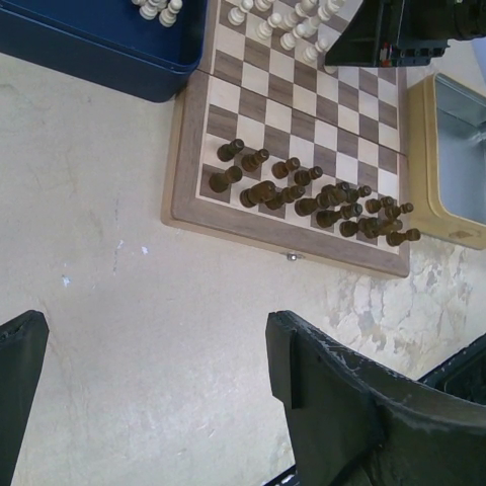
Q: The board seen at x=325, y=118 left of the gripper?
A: no
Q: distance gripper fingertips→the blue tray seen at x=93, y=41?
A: 10.2 in
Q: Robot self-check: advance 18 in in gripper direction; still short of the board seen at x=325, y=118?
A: no
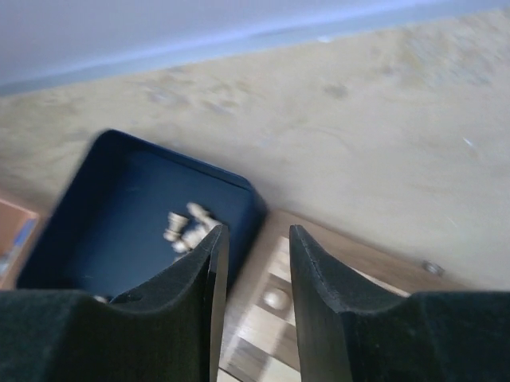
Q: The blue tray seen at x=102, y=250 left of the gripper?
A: yes
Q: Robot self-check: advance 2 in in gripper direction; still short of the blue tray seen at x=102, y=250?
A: yes
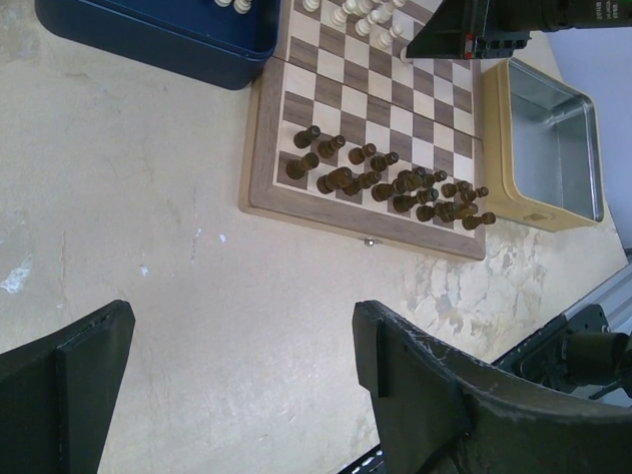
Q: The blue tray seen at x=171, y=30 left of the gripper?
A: yes
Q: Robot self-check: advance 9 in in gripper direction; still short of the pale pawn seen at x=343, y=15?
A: yes
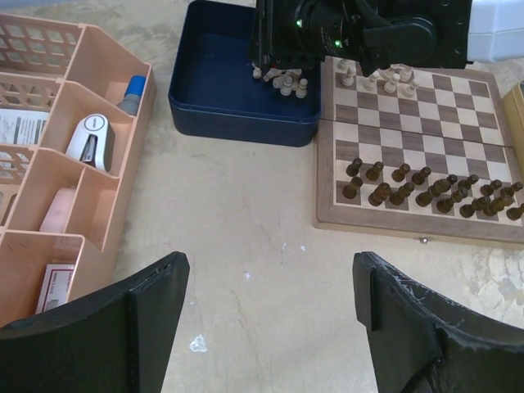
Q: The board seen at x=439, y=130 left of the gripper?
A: no
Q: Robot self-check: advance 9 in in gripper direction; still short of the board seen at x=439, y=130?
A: yes
